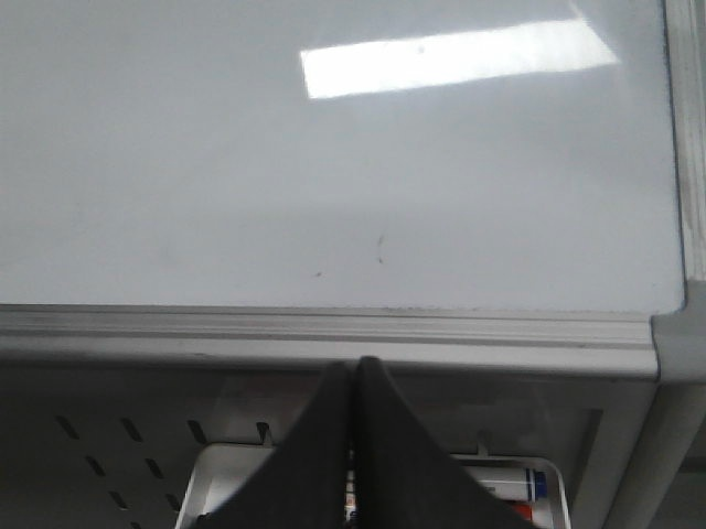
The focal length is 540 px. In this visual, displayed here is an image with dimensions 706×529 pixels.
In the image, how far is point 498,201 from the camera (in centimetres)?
19.0

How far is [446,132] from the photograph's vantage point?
0.195 m

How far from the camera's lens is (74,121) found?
0.698ft

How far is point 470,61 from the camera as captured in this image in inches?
7.83

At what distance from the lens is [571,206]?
0.615 ft

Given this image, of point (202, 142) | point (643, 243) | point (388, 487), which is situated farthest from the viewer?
point (202, 142)

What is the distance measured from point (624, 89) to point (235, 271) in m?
0.153

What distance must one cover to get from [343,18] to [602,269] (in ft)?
0.428

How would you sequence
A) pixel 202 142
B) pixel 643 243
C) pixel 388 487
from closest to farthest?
pixel 388 487 → pixel 643 243 → pixel 202 142

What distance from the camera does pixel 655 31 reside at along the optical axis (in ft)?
0.626

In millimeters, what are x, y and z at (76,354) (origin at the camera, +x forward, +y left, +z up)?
(197, 102, -37)

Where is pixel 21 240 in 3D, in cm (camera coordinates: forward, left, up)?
(21.1, 13.0, 0.5)

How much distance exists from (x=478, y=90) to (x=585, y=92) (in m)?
0.037

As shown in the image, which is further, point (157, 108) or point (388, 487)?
point (157, 108)

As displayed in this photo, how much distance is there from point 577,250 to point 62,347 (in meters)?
0.186

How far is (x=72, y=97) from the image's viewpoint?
0.214 m

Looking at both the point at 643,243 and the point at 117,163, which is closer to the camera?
the point at 643,243

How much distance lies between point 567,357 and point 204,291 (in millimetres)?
130

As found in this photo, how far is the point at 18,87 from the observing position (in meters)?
0.217

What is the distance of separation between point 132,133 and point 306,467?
174 mm

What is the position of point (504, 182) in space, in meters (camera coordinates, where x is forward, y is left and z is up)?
(0.191, -0.052, 0.025)

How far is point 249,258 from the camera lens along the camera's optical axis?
201 mm
